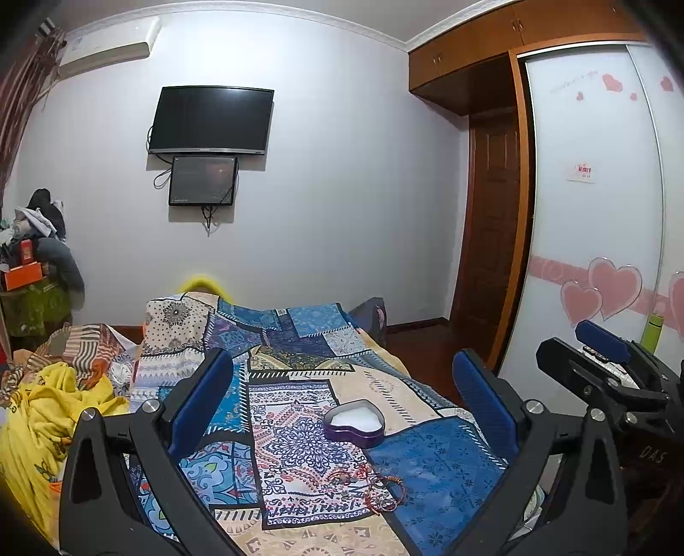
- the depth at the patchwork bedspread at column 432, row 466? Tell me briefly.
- Roughly 0.30 metres from the viewpoint.
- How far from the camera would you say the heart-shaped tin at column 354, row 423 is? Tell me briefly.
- It's roughly 0.39 metres from the lens.
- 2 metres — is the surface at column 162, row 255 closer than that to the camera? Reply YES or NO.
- YES
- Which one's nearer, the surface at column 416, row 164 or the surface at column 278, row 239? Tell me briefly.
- The surface at column 278, row 239 is nearer.
